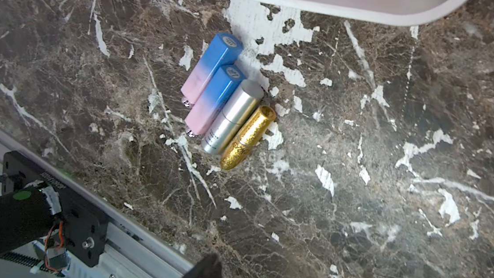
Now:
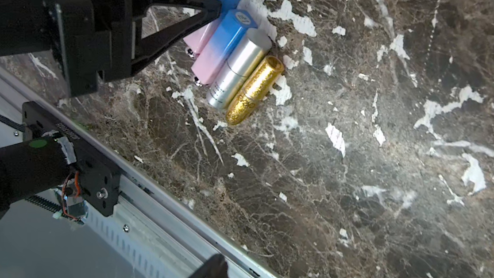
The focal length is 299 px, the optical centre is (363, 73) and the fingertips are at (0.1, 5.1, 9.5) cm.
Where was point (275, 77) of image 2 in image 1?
[268, 124]
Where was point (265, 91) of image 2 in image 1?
[258, 137]
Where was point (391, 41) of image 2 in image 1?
[372, 91]
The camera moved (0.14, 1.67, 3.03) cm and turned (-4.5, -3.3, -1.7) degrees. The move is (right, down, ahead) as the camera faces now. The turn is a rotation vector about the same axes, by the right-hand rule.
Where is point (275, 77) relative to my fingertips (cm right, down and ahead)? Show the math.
Match in image 1: (268, 124)
Lens distortion: small, but non-square pixels can throw off triangulation
Estimated depth ≈ 24.7 cm
Right of the camera = (x - centre x) * depth / focal length = (275 - 363) * 24.7 / 299 = -7.3 cm
Down from the camera = (y - centre y) * depth / focal length = (77 - 73) * 24.7 / 299 = 0.3 cm
Offset = (right, down, depth) - fingertips = (-7.3, 0.3, 24.7) - (0.1, 5.1, 9.5) = (-7.4, -4.8, 15.2) cm
Would the fingertips close on that exact spot? no
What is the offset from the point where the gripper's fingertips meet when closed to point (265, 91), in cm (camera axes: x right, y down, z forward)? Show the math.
Match in image 1: (258, 137)
Lens distortion: small, but non-square pixels can throw off triangulation
Estimated depth ≈ 25.2 cm
Right of the camera = (x - centre x) * depth / focal length = (265 - 363) * 25.2 / 299 = -8.3 cm
Down from the camera = (y - centre y) * depth / focal length = (91 - 73) * 25.2 / 299 = 1.5 cm
Offset = (right, down, depth) - fingertips = (-8.3, 1.5, 25.2) - (0.1, 5.1, 9.5) = (-8.4, -3.6, 15.7) cm
Would the fingertips close on that exact spot? no
